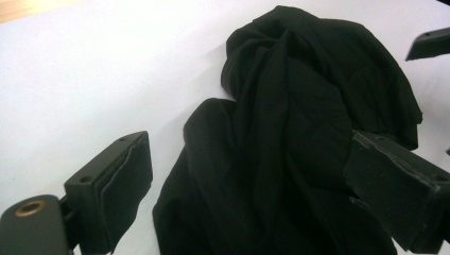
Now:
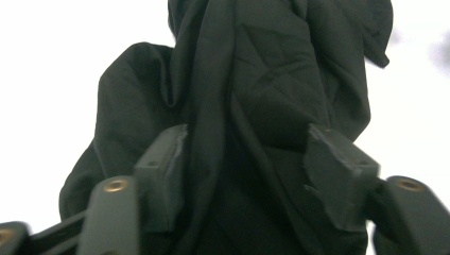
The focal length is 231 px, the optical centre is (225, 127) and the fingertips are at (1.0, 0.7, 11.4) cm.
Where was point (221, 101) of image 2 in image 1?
[279, 152]
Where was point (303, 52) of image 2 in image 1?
[336, 109]
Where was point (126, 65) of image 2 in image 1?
[203, 116]
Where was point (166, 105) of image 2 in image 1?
[232, 149]
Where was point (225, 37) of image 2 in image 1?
[281, 100]
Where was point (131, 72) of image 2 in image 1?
[207, 122]
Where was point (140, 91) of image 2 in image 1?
[214, 138]
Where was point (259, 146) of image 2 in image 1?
[308, 187]
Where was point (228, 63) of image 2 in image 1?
[284, 119]
